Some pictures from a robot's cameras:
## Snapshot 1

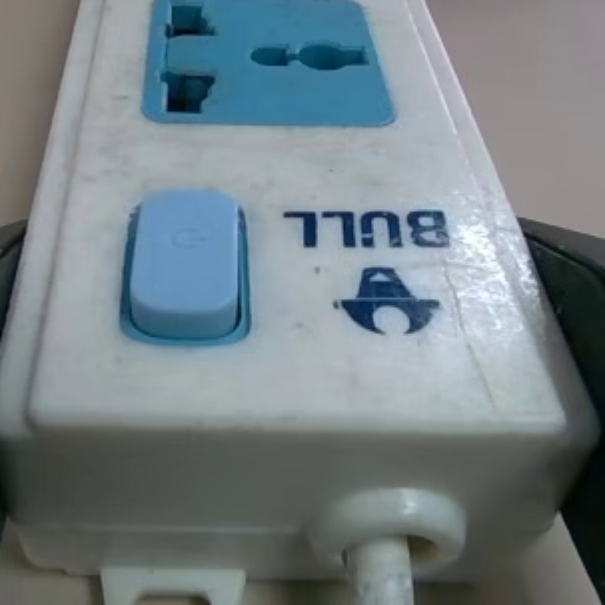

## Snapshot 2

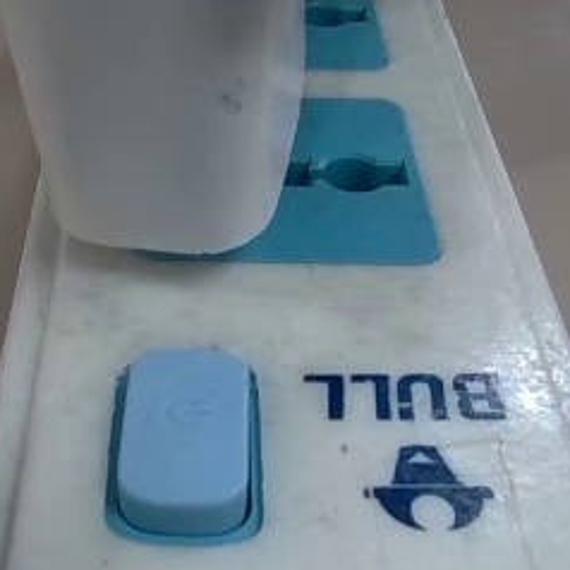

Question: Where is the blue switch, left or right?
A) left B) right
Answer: A

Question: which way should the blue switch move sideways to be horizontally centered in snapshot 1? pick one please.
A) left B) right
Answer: B

